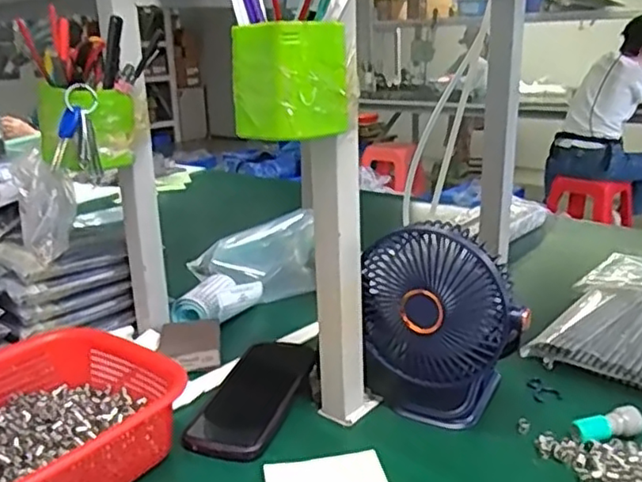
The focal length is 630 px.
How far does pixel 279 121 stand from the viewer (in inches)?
18.12

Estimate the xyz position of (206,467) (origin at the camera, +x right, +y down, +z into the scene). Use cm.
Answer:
(-10.2, 20.0, 56.2)

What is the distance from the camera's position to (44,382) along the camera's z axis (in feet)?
2.089

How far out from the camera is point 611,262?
0.924 meters

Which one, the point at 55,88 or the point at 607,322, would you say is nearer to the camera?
the point at 55,88

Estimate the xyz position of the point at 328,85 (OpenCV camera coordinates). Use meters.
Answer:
(0.005, -0.117, 0.479)

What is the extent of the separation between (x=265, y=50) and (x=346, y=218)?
0.165m

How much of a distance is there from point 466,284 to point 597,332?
0.248 m

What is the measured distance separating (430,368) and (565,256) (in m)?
0.709

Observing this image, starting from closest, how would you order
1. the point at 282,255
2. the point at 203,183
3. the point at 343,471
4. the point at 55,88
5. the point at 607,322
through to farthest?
the point at 343,471 < the point at 55,88 < the point at 607,322 < the point at 282,255 < the point at 203,183

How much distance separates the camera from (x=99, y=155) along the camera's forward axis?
2.170 ft

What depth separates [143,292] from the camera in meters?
0.796

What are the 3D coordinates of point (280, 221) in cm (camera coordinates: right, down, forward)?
(-6.2, -3.0, 97.5)

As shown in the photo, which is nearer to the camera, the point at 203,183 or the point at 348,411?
the point at 348,411

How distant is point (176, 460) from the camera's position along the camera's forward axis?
570mm

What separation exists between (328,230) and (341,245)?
0.063 feet

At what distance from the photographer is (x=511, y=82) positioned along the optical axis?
763mm

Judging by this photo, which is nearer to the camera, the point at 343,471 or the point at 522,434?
the point at 343,471

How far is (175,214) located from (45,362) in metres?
1.074

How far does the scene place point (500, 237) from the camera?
833 mm

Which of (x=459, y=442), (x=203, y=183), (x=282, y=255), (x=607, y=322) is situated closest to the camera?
(x=459, y=442)

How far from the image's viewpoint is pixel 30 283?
68.8 centimetres

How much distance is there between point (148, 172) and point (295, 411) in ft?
1.083
